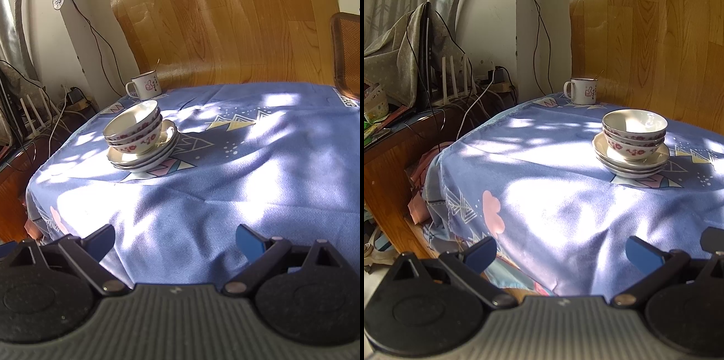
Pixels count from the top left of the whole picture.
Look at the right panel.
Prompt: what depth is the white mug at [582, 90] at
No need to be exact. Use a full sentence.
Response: From the viewpoint of this photo, the white mug at [582, 90] is 61cm away.

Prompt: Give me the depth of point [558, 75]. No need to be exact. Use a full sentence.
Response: By my estimate, point [558, 75] is 78cm from the camera.

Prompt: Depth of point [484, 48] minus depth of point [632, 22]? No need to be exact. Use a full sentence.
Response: From the camera, point [484, 48] is more distant than point [632, 22] by 23cm.

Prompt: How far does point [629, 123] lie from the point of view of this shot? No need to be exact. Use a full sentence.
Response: The picture puts point [629, 123] at a depth of 30cm.

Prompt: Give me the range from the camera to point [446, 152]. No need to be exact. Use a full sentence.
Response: From where the picture was taken, point [446, 152] is about 38cm away.

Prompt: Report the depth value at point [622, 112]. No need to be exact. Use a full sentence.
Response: The z-distance from the camera to point [622, 112] is 30cm.

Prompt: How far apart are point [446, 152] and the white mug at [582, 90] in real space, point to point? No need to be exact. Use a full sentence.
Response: A string stretched from point [446, 152] to the white mug at [582, 90] would measure 45cm.

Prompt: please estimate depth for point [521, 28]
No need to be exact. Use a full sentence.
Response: The picture puts point [521, 28] at a depth of 63cm.

